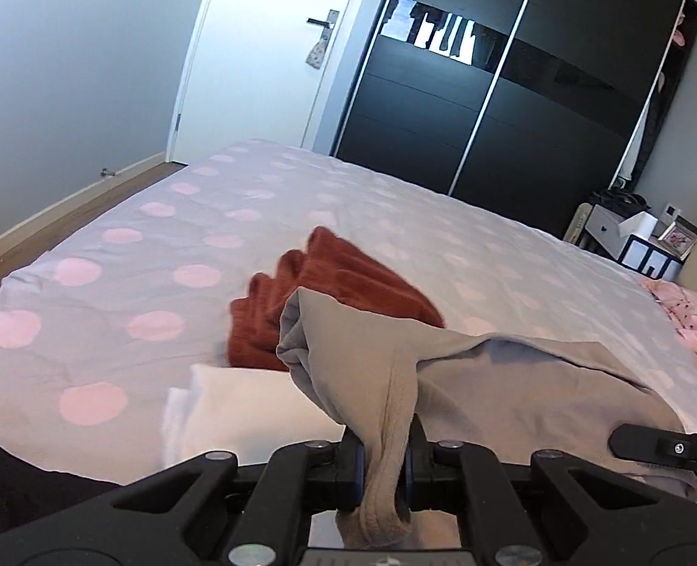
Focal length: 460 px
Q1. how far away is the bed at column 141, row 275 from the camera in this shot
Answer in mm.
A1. 605 millimetres

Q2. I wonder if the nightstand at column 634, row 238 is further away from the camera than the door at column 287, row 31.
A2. no

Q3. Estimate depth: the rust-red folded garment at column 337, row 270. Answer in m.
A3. 0.488 metres

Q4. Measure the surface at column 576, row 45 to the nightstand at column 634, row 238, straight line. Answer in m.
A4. 1.149 metres

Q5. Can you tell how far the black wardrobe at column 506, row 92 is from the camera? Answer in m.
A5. 2.172 metres

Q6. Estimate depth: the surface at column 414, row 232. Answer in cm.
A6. 111.3 centimetres

